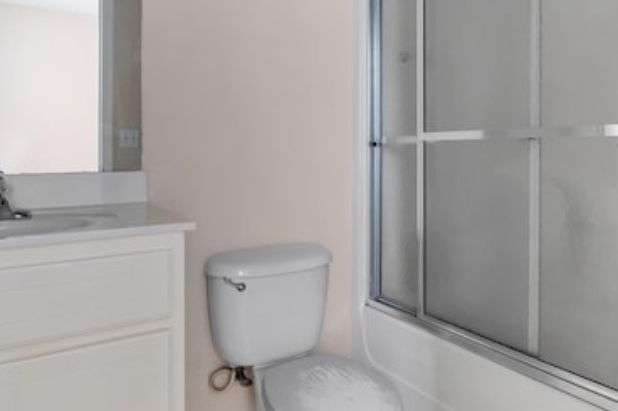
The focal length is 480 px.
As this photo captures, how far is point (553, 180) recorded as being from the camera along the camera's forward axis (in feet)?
5.00

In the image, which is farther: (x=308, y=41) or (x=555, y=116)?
(x=308, y=41)

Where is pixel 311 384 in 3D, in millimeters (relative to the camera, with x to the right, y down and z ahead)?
(9, 503, 1435)

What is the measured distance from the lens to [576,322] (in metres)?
1.44

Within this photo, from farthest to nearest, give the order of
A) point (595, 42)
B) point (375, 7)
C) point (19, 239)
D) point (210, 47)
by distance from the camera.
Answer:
point (375, 7)
point (210, 47)
point (595, 42)
point (19, 239)

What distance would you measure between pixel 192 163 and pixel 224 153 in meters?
0.12

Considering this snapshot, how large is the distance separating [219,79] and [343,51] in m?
0.55

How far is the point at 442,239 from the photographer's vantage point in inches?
71.6

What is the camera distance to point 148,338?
3.78 feet

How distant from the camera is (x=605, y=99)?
1.34 meters

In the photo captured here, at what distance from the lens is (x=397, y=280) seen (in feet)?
6.47

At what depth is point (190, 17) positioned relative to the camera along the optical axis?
156 cm

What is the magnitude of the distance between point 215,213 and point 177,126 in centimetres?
32

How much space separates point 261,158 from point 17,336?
938 mm

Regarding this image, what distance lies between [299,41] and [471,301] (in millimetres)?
1132

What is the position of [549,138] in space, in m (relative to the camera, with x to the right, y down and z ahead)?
(0.73, -0.21, 1.44)

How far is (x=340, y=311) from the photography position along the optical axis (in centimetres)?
199

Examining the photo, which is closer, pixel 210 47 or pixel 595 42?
pixel 595 42

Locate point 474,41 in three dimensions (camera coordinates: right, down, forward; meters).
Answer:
(0.59, -0.58, 1.65)

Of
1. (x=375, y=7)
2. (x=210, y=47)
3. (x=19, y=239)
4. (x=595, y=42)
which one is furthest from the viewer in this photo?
(x=375, y=7)

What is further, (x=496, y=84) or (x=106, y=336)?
(x=496, y=84)

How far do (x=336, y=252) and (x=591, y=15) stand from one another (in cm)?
119

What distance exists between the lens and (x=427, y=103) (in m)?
1.76
